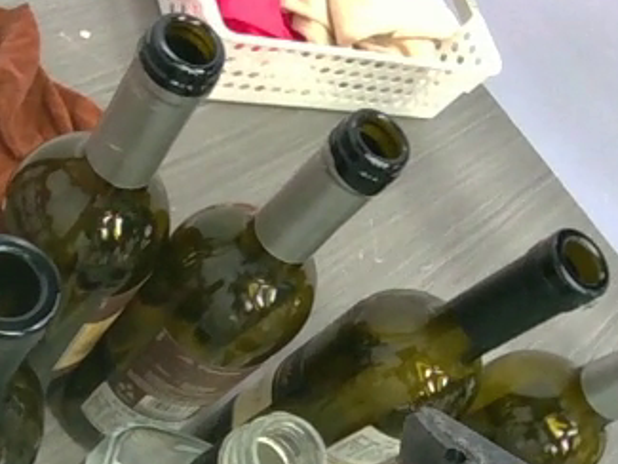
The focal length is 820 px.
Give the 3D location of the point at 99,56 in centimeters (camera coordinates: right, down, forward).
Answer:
(-16.6, -13.8, 64.6)

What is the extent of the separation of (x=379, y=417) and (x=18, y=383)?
0.179 meters

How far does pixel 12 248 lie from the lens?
0.659 feet

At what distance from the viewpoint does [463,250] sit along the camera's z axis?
0.751 metres

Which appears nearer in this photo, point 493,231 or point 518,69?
point 493,231

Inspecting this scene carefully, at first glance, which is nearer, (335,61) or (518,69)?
(335,61)

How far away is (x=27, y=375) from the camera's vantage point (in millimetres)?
275

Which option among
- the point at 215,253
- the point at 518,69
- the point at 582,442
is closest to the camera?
the point at 215,253

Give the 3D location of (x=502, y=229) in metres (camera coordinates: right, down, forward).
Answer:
(0.176, 0.000, 0.794)

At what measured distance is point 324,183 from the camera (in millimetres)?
305

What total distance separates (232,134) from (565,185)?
0.415 m

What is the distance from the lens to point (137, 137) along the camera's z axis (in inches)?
11.49

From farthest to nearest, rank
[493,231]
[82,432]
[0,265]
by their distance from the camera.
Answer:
1. [493,231]
2. [82,432]
3. [0,265]

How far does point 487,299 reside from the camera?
347 mm

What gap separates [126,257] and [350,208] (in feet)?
0.320

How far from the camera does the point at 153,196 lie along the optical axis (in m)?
0.340

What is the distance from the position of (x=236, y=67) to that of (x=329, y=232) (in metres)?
0.348

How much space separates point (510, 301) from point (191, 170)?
352 millimetres

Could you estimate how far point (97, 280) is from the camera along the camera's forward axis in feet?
1.115

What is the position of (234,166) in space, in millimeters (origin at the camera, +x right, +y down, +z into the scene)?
(-61, -51, 662)

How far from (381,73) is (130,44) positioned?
0.208 metres

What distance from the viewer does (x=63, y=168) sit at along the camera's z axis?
32.4 centimetres

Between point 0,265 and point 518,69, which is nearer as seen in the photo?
point 0,265
